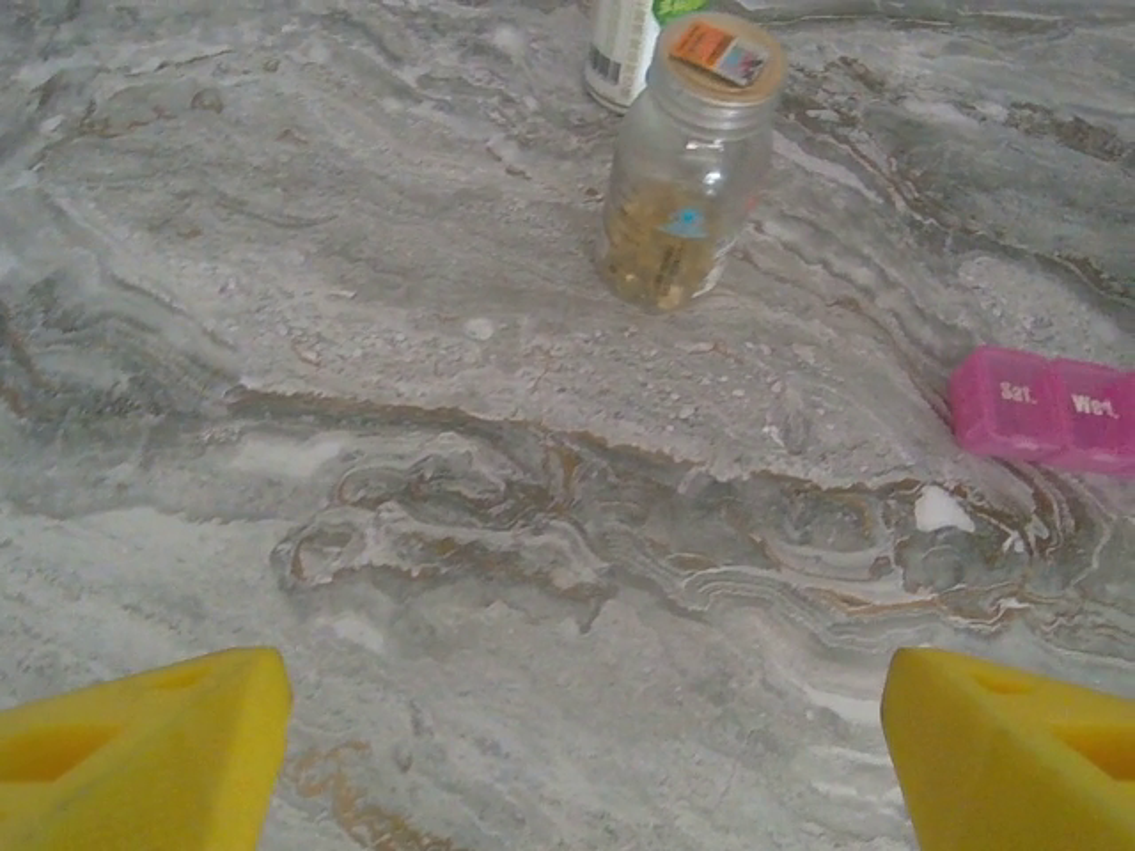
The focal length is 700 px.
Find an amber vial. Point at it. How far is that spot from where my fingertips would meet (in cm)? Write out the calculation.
Where the fingertips would meet: pixel (586, 688), depth ≈ 9.3 cm
Amber vial: pixel (690, 178), depth ≈ 21.4 cm
Ahead = object depth - fingertip depth = 21.4 - 9.3 = 12.1 cm
Right of the fingertips ≈ 3.4 cm
Down from the fingertips ≈ -11.2 cm
Straight-line distance = √(ahead² + right² + down²) = √(12.1² + 3.4² + (-11.2)²) = 16.8 cm
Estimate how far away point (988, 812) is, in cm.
7.1
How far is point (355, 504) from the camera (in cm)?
22.6
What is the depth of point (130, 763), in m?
0.063
